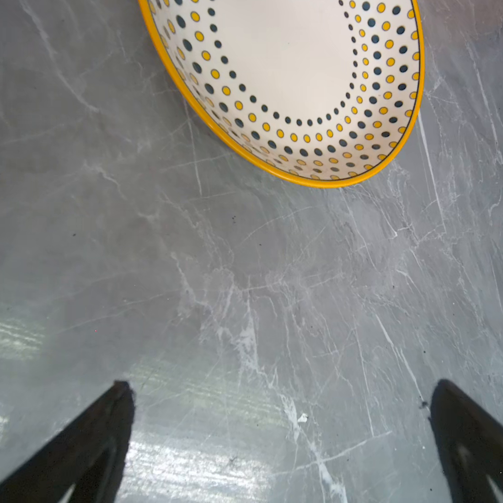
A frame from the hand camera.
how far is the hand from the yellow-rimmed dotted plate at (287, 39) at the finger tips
20.1 cm.

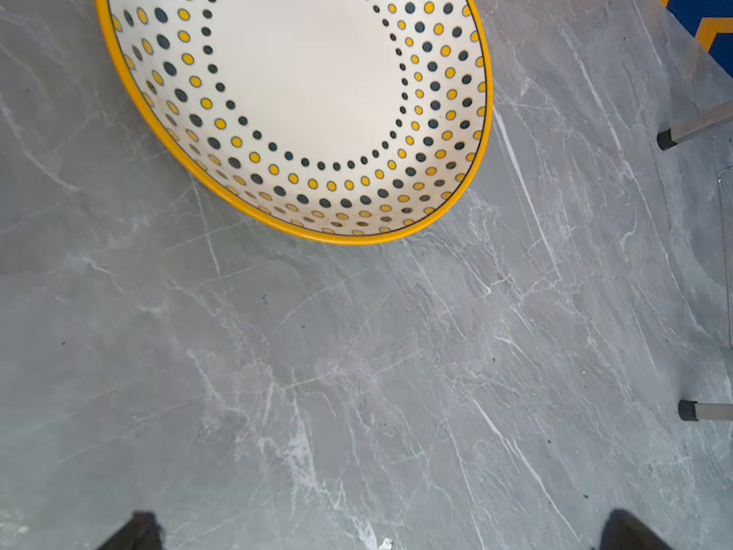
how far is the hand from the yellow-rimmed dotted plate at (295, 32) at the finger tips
23.2 cm.

